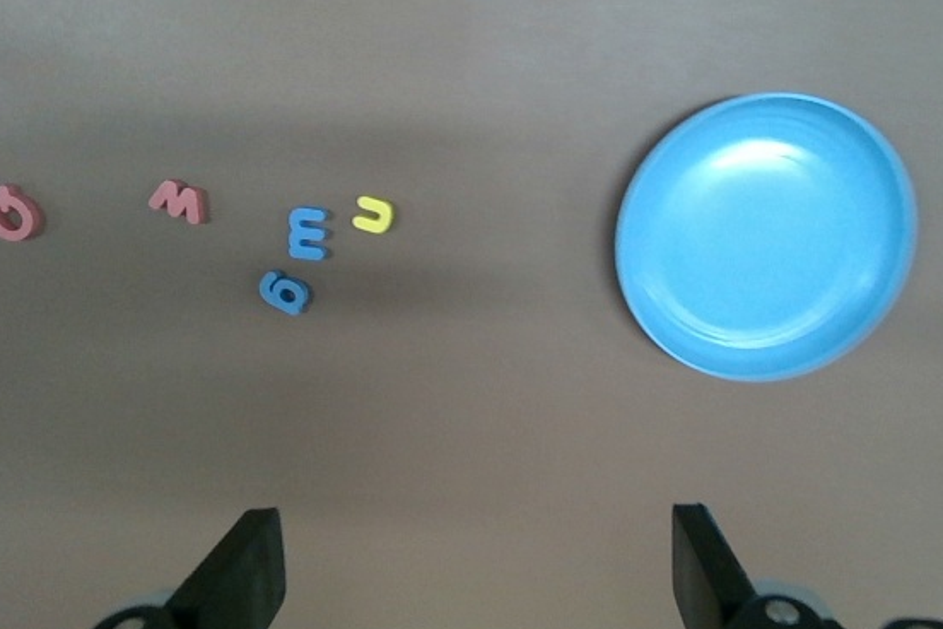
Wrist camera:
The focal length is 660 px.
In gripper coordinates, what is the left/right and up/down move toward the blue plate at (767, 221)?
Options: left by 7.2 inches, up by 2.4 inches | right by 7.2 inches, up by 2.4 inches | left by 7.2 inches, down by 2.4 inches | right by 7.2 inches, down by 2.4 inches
right by 7.2 inches, up by 2.4 inches
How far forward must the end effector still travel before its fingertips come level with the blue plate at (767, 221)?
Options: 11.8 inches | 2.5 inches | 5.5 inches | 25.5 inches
11.8 inches
